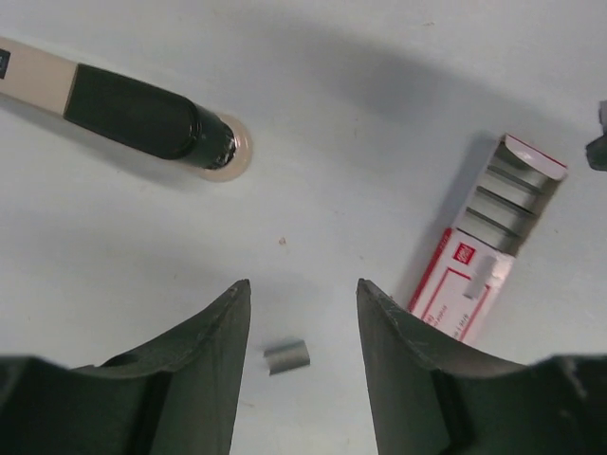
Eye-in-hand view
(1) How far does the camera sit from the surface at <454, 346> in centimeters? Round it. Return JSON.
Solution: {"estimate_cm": 8}
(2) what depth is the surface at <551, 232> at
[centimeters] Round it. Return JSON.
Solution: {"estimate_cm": 21}
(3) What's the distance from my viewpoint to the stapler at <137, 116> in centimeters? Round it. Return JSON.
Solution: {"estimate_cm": 15}
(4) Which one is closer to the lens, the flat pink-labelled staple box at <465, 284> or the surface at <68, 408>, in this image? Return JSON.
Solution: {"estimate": "surface at <68, 408>"}
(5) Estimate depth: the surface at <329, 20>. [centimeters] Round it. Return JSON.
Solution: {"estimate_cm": 20}
